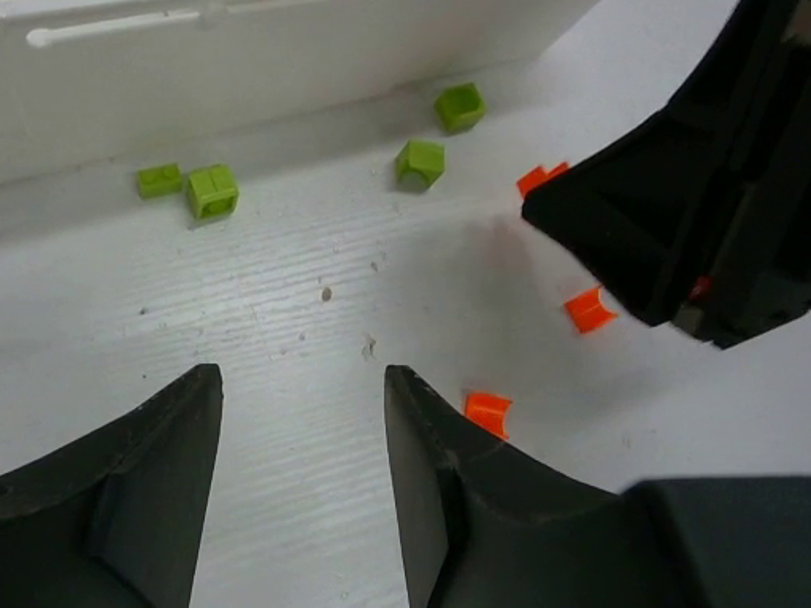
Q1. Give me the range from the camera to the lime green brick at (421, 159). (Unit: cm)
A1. about 26 cm

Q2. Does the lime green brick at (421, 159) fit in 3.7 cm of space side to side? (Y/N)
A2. Y

